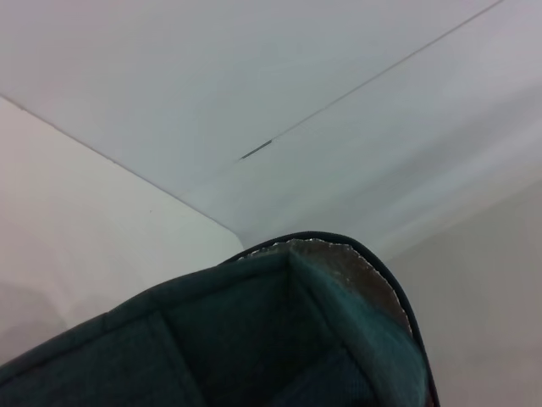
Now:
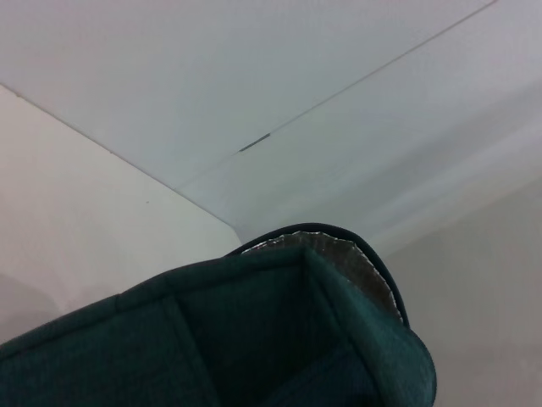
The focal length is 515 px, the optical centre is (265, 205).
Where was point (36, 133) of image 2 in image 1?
[38, 145]
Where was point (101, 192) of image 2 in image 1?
[103, 203]
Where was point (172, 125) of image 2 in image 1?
[173, 134]
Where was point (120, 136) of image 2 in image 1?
[122, 146]
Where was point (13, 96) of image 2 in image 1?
[14, 109]
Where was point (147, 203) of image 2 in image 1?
[150, 211]
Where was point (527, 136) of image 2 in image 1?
[529, 136]
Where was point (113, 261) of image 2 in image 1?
[116, 272]
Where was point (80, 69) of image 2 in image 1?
[80, 81]
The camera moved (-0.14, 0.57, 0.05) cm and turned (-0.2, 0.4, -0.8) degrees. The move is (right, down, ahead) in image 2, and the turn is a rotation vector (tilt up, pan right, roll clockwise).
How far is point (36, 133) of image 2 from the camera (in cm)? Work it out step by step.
Same point in image 1: (38, 145)
Lens distortion: small
Corrected for the turn = (38, 145) rotated by (0.2, -0.4, 0.8) degrees = (34, 140)
Disparity in y = 140 − 133 = 7 px, too small to triangulate
Estimated depth ≈ 42.0 cm
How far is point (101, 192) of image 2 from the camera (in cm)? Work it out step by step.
Same point in image 1: (103, 203)
Lens distortion: small
Corrected for the turn = (103, 203) rotated by (0.2, -0.4, 0.8) degrees = (99, 199)
Disparity in y = 199 − 192 = 7 px, too small to triangulate
Estimated depth ≈ 47.6 cm
